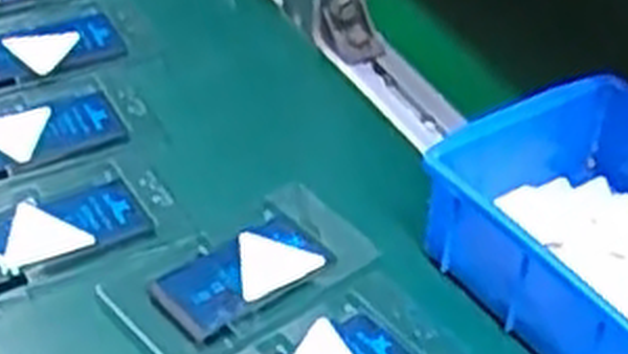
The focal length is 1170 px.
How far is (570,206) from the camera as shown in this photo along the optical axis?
60.5 centimetres

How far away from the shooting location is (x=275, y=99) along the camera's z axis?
71.3 cm

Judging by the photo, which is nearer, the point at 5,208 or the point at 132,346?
the point at 132,346

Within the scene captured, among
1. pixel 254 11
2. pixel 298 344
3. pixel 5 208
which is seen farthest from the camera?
pixel 254 11

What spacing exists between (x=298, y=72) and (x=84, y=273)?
8.21 inches

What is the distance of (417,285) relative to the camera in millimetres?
570

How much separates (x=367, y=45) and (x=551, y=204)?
170 mm

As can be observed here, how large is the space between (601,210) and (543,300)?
0.317 feet

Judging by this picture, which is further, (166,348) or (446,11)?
(446,11)

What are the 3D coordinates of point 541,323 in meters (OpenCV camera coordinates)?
(0.104, 0.067, 0.530)

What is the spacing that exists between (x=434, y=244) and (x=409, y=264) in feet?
0.054

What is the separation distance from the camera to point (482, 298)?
0.566 meters

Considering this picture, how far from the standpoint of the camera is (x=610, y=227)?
58.9 cm

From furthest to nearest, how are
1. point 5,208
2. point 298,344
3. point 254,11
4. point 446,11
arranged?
point 446,11 → point 254,11 → point 5,208 → point 298,344

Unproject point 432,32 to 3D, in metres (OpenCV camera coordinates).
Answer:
(0.178, -0.217, 1.769)

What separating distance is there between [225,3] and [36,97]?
6.18 inches

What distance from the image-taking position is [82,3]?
75.2cm

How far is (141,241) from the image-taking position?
0.593m

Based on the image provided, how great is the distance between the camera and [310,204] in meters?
0.618

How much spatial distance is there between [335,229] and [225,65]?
160 mm

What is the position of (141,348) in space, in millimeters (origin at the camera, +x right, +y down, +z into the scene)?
(-81, 80, 543)

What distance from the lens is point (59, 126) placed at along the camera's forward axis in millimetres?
655

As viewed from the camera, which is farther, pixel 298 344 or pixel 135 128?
pixel 135 128
